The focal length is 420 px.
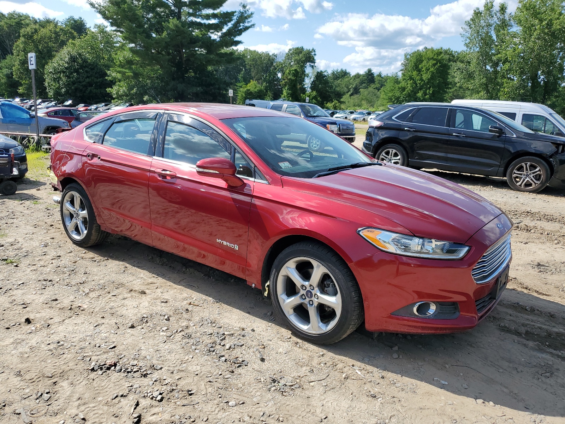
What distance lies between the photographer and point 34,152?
1333 cm

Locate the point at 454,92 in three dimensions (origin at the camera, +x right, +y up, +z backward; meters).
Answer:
(29.13, 20.22, -71.69)

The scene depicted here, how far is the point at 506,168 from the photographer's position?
9.12m

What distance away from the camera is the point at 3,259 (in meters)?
4.70

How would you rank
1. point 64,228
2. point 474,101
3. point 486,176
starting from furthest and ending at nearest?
point 474,101
point 486,176
point 64,228

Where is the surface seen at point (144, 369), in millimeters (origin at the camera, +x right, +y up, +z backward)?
(-917, -1041, -2811)

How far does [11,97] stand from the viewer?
68312 mm

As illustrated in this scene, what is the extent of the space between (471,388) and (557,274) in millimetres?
2569

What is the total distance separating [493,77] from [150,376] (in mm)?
40988

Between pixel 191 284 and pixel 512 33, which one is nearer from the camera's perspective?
pixel 191 284

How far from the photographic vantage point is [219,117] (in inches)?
150

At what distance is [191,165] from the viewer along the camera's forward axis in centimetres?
376

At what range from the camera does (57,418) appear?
93.1 inches

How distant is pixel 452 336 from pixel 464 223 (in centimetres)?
102

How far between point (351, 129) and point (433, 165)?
400 inches

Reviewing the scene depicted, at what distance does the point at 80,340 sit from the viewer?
3.14m

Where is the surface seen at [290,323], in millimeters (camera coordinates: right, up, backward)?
(58, -853, -3242)

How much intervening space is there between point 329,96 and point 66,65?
34.1 meters

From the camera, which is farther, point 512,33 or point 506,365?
point 512,33

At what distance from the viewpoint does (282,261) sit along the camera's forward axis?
3164mm

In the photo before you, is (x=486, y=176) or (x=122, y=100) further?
(x=122, y=100)

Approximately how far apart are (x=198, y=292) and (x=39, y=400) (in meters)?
1.68

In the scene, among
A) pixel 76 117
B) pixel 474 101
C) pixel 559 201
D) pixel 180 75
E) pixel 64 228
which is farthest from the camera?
pixel 180 75
